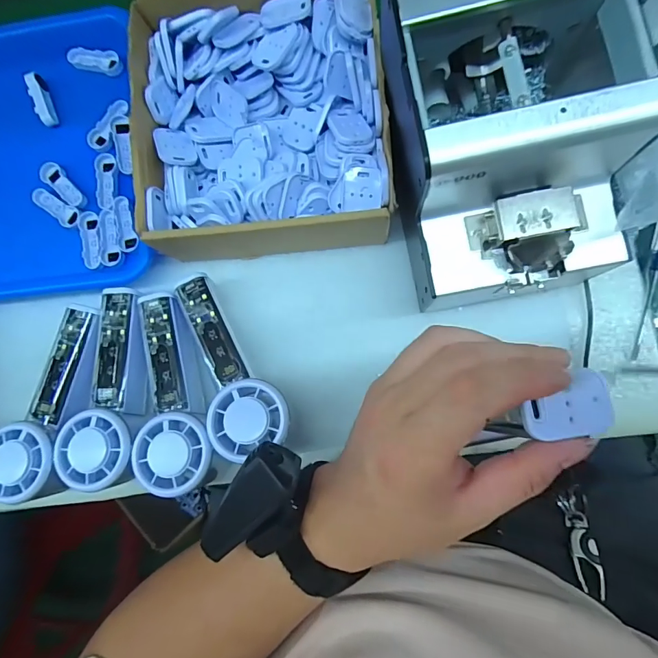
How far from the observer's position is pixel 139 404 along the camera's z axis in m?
0.326

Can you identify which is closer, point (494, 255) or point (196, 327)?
point (494, 255)

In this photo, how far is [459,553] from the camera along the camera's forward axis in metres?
0.315

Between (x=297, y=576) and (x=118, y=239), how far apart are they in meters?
0.308

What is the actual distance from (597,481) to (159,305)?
1.421 ft

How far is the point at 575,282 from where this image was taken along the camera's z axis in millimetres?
332

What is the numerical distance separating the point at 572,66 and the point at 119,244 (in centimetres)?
37.5

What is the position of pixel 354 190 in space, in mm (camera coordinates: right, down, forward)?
(19, -102, 311)

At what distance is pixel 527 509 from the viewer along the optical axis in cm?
38.2

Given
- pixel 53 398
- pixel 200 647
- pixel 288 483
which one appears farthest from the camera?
pixel 53 398

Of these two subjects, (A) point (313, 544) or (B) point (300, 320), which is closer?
(A) point (313, 544)

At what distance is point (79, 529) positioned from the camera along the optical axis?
0.782 m

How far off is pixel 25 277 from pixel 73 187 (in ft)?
1.428

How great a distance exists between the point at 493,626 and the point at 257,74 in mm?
421

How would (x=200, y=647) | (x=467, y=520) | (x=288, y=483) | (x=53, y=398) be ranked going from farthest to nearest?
(x=53, y=398) → (x=200, y=647) → (x=288, y=483) → (x=467, y=520)

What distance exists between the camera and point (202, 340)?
32.4cm

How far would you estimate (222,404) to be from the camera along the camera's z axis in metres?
0.297

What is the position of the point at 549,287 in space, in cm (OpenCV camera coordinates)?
(17.7, -3.3, 34.0)

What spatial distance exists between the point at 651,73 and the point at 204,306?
308 mm

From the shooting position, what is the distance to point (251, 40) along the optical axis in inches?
13.05

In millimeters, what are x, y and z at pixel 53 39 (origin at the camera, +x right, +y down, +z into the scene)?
(-247, -260, 380)

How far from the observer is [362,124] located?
12.84 inches

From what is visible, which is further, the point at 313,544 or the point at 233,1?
the point at 233,1
